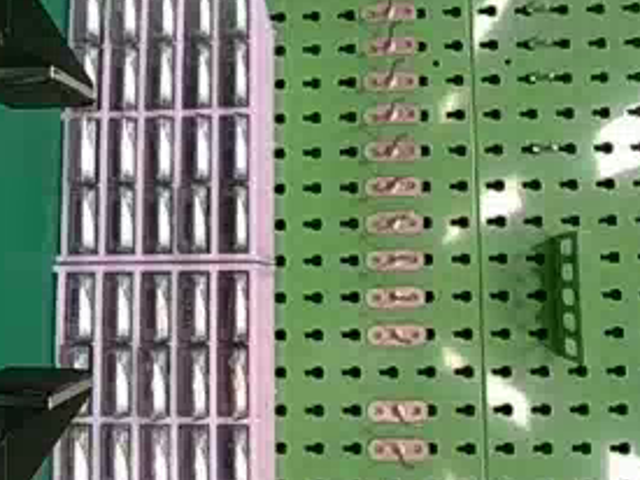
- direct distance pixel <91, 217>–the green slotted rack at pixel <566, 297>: 57 cm
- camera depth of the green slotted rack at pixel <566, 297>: 63 cm
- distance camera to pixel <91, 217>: 54 cm
